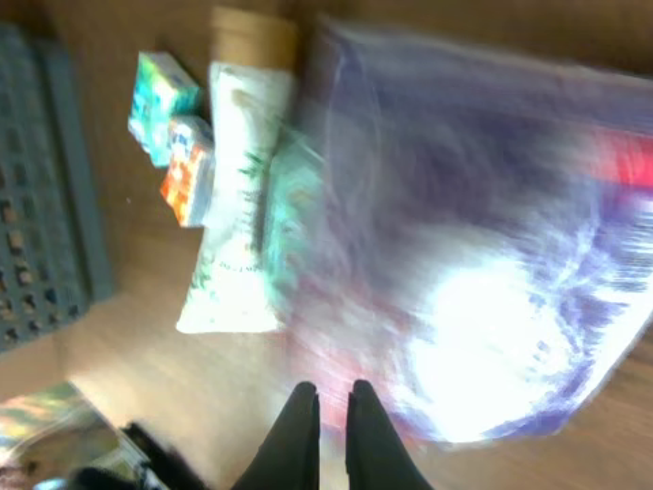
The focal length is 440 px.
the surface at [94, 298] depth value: 0.556 m
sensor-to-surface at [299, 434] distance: 0.071 m
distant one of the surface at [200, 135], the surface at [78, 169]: the surface at [78, 169]
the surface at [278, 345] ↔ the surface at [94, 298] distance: 0.330 m
